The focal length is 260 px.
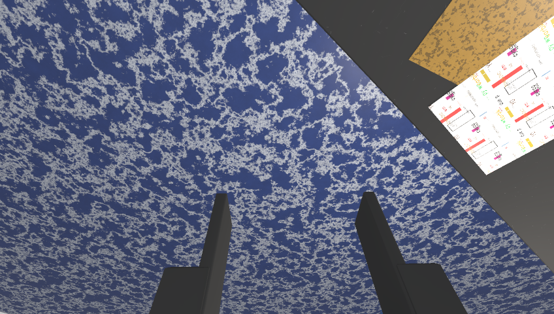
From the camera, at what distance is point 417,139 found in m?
1.39

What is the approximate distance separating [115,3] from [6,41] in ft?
1.79

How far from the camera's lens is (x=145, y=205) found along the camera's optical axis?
68.67 inches

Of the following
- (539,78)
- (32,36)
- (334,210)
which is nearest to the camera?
(539,78)

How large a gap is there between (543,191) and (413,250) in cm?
172.8

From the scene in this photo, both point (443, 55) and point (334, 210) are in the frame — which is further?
point (334, 210)

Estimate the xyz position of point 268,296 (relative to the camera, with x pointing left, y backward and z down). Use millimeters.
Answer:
(86, -2531, 1363)

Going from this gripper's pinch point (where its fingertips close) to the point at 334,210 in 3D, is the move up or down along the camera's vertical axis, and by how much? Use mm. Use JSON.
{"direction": "down", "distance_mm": 334}

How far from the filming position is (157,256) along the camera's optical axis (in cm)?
212.3

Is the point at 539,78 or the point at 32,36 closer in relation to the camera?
the point at 539,78

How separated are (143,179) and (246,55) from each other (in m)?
1.02

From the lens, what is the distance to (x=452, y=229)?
6.090 ft

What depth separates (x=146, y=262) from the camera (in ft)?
7.17

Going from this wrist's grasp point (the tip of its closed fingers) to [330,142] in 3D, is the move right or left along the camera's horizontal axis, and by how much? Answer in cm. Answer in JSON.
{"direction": "right", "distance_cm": 28.2}

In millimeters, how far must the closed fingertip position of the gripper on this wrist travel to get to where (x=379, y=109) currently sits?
1292

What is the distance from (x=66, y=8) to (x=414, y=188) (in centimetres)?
196.1

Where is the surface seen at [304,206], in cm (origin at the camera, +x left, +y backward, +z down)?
(-18.1, -172.8, 32.9)

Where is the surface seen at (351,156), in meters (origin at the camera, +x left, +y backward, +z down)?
(-0.420, -1.468, -0.002)

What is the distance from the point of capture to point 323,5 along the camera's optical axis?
1.059ft

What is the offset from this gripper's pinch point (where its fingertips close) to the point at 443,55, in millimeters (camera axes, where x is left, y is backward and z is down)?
(-221, -231, -165)

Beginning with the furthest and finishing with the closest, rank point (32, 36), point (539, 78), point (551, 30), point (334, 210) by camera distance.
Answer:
point (334, 210)
point (32, 36)
point (539, 78)
point (551, 30)

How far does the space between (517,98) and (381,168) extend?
1.16 metres

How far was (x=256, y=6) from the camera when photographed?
3.354 feet

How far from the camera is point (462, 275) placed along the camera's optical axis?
87.81 inches

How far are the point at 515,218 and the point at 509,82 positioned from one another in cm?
35.4

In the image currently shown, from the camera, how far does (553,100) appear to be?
394 millimetres

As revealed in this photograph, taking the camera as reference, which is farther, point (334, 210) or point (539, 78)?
point (334, 210)
